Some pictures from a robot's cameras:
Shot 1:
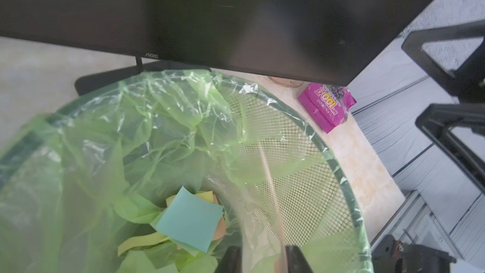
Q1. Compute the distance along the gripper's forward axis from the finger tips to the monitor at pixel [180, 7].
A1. Along the tool axis, the monitor at pixel [180, 7] sits beyond the tool tip by 163 mm.

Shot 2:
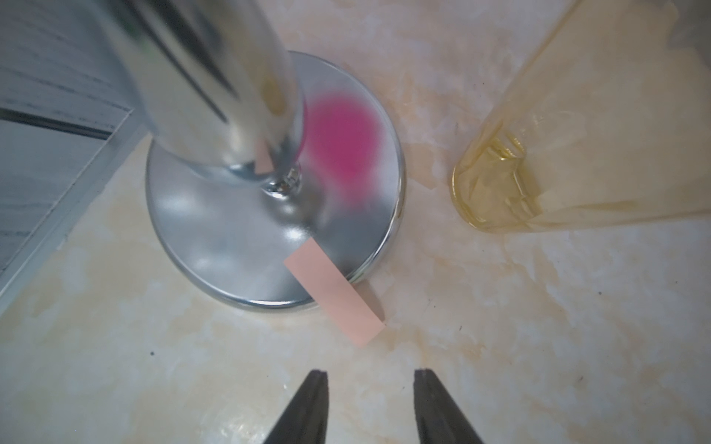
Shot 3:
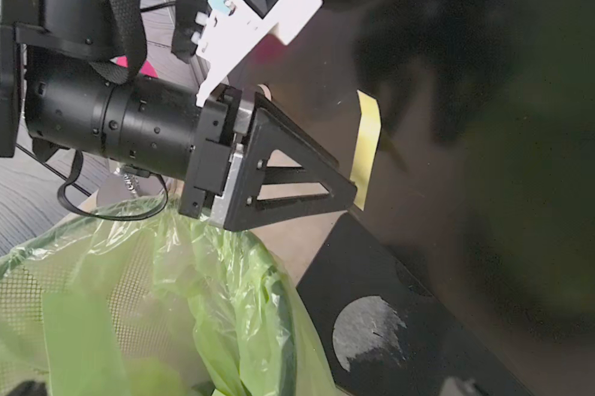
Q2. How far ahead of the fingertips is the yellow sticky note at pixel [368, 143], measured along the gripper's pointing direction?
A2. Along the gripper's pointing direction, the yellow sticky note at pixel [368, 143] lies ahead of the fingertips by 172 mm.

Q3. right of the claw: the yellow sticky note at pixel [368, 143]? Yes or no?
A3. yes

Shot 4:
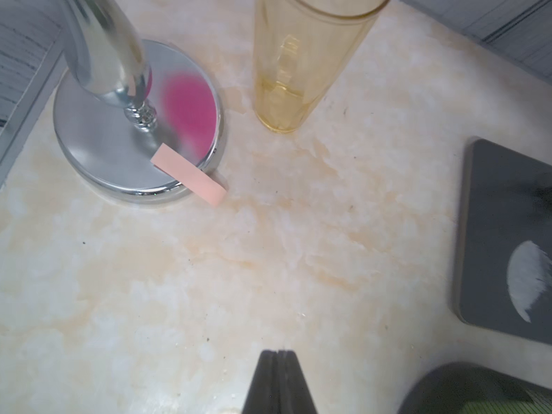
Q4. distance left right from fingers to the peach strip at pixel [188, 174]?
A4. Seen from the wrist camera, the peach strip at pixel [188, 174] is offset from the fingertips by 72 mm left.

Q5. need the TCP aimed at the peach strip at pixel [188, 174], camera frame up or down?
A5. In the gripper's camera frame, the direction toward the peach strip at pixel [188, 174] is up.

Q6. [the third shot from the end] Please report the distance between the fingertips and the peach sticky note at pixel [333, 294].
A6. The distance from the fingertips to the peach sticky note at pixel [333, 294] is 50 mm.

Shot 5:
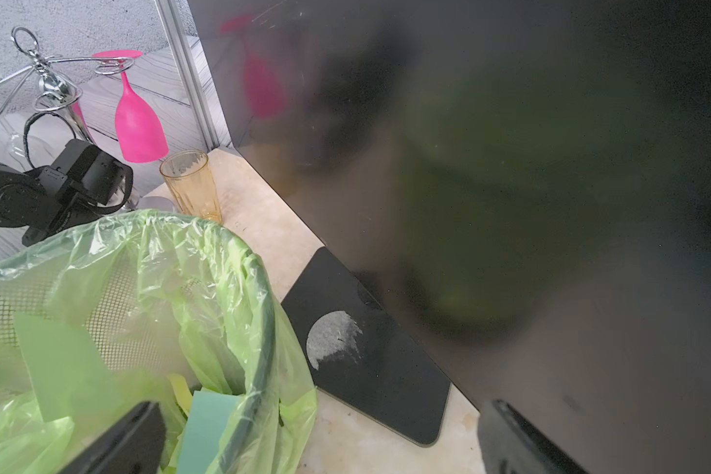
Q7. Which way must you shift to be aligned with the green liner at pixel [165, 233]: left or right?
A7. Measured against the claw, the green liner at pixel [165, 233] lies left.

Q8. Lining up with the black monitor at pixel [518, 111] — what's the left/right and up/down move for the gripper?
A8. Getting the TCP in line with the black monitor at pixel [518, 111] takes 68 mm right and 66 mm up.

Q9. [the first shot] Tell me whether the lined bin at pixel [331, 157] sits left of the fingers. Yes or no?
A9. no

